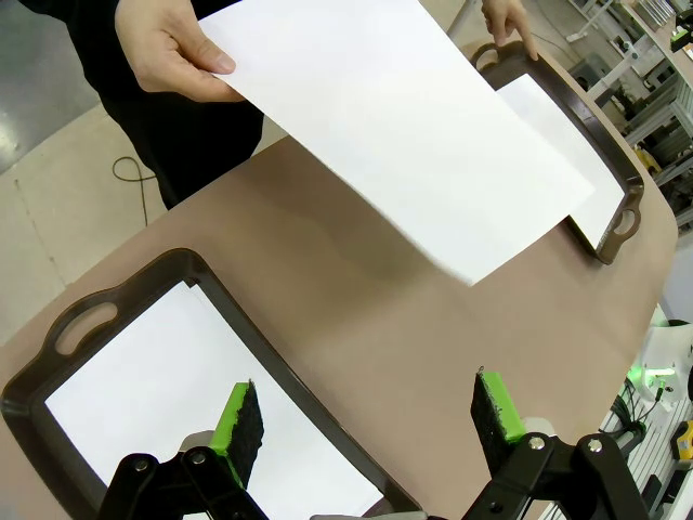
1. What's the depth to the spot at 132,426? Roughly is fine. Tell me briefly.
That's 32 cm.
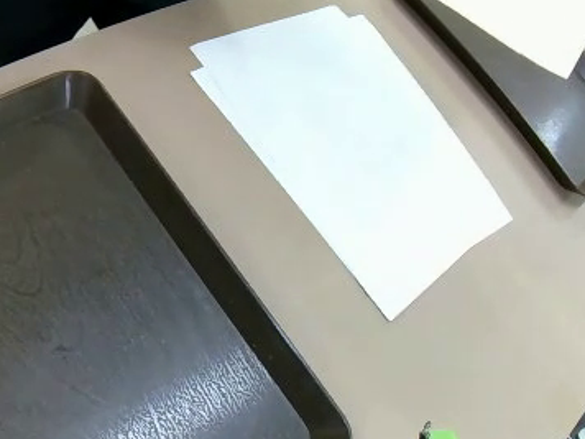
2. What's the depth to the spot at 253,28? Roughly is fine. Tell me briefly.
That's 61 cm.
